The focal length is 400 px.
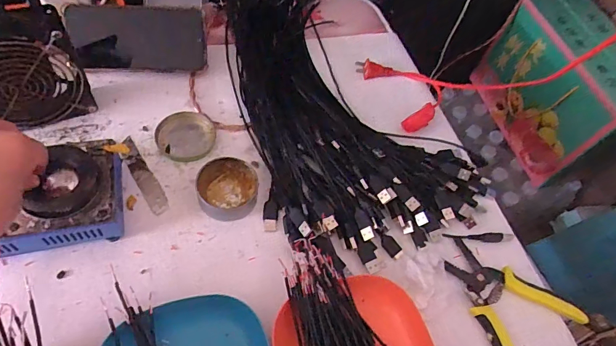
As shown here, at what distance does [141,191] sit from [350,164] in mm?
228

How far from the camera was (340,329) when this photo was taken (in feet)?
1.147

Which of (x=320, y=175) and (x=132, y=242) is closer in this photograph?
(x=132, y=242)

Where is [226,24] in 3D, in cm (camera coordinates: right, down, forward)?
(-11.5, -21.2, 57.4)

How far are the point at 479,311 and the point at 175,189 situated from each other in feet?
1.112

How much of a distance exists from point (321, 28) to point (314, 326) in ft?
1.410

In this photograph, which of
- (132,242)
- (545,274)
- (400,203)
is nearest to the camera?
(132,242)

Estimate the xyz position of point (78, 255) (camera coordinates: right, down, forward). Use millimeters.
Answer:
(-220, 79, 385)

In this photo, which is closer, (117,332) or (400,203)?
(117,332)

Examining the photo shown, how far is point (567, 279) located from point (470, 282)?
460 mm

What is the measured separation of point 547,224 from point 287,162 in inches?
29.02

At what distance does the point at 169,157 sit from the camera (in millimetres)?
455

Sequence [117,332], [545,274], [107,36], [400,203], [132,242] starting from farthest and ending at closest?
1. [545,274]
2. [107,36]
3. [400,203]
4. [132,242]
5. [117,332]

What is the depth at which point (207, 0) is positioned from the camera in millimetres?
553

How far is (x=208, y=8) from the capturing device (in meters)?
0.564

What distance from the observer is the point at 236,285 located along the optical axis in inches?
15.24

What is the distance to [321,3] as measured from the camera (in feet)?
2.084

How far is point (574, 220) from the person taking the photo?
2.756 feet

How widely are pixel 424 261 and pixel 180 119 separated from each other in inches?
12.47

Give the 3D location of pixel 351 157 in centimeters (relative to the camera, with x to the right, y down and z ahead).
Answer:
(5.0, -1.8, 45.9)

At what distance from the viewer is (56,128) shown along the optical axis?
17.95 inches

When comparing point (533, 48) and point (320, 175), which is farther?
point (533, 48)

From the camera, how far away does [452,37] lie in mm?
840
